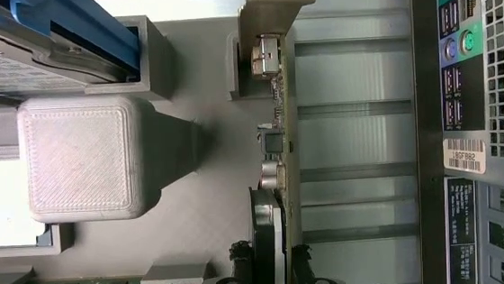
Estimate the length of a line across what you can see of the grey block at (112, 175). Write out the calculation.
True span ~ 2.8 cm
Edge pixels: (109, 95), (115, 219)
Apparent span = sqrt((115 - 109)**2 + (219 - 95)**2) = 124 px
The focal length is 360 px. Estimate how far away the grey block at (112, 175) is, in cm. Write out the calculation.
Depth = focal length * true span / apparent span = 360 * 2.8 / 124 = 8.1 cm
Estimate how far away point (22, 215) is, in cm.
20.3
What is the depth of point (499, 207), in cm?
19.6
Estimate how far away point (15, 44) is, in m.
0.107
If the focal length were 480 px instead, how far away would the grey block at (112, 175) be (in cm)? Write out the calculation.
Depth = focal length * true span / apparent span = 480 * 2.8 / 124 = 10.8 cm
